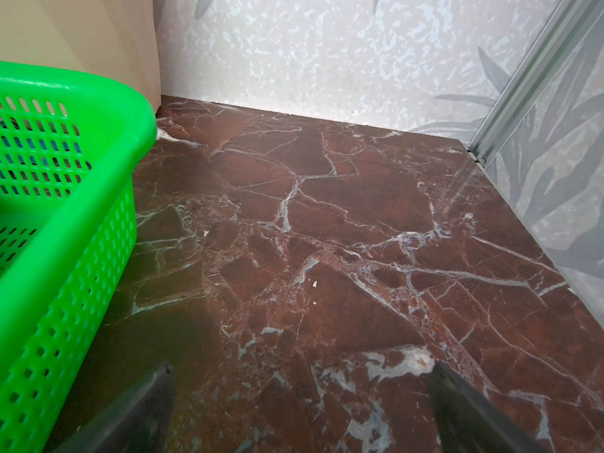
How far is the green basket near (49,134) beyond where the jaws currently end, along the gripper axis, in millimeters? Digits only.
122

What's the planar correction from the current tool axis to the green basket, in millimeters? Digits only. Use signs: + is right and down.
-176, -63

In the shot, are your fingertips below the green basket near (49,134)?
yes

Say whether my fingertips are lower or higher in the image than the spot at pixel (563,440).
higher

